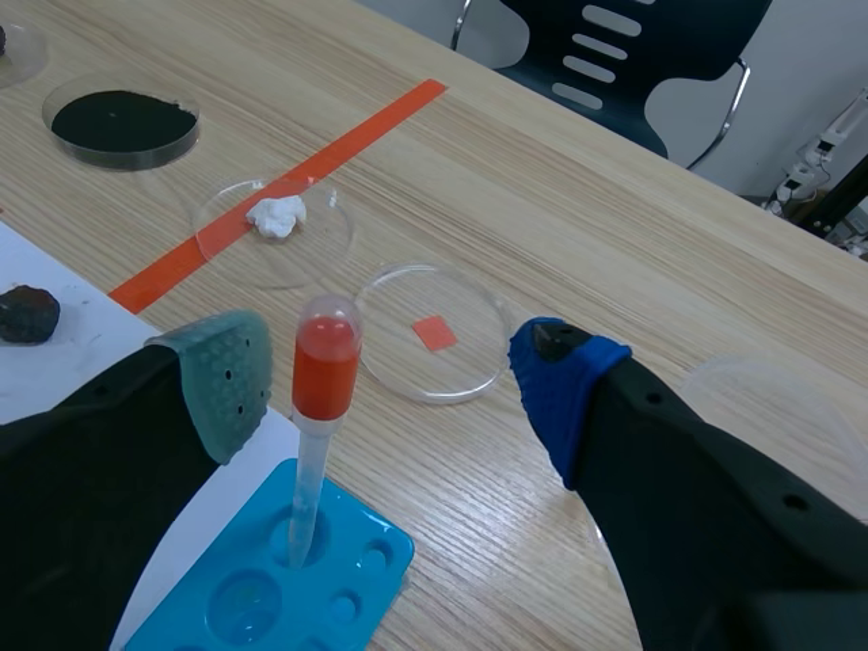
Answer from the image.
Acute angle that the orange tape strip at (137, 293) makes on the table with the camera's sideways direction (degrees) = 59°
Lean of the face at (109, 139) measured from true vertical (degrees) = 87°
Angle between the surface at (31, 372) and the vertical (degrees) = 90°
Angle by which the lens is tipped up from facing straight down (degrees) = 38°
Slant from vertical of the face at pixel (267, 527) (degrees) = 84°
